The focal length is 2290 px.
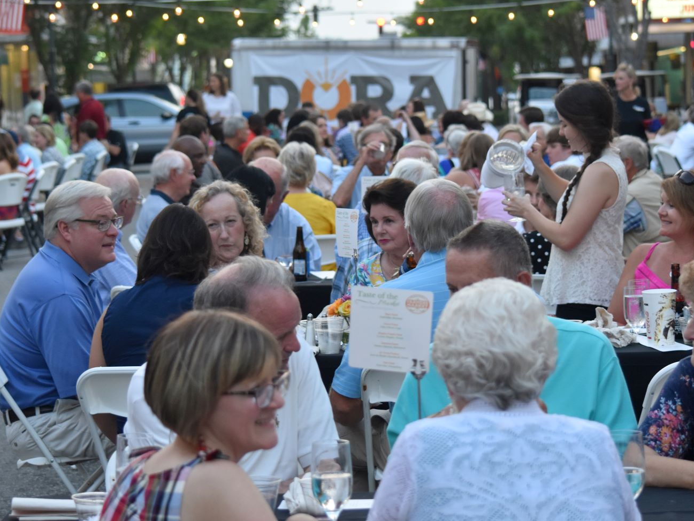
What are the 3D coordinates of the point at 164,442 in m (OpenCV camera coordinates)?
(-0.52, 0.52, 6.57)

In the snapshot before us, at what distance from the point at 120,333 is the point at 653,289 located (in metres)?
2.59

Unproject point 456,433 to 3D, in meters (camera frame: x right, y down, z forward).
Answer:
(0.22, 0.34, 4.54)

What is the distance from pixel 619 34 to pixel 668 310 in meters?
61.0

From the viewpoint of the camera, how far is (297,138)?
22476 mm

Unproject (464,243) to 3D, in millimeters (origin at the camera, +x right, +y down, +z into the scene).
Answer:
(357, -52, 6956)

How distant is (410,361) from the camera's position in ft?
20.1

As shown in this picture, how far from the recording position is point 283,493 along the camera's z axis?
6427 millimetres

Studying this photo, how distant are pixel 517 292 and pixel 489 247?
2.06 metres

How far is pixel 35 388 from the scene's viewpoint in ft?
31.9

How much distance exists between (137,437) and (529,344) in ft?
6.78

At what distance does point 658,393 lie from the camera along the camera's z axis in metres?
7.31

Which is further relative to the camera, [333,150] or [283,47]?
[283,47]

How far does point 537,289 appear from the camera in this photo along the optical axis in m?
14.2

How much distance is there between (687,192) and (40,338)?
2917 millimetres

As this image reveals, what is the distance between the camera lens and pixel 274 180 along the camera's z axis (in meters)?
15.6

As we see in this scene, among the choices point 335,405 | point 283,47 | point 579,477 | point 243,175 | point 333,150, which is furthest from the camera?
point 283,47

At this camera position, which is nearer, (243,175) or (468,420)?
(468,420)

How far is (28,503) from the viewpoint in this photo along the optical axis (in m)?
5.90

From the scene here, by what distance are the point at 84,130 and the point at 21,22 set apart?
17.7 m

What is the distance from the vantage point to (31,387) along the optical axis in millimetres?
9718

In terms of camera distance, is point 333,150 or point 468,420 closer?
point 468,420

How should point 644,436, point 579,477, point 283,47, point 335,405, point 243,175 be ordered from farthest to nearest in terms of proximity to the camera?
point 283,47, point 243,175, point 335,405, point 644,436, point 579,477
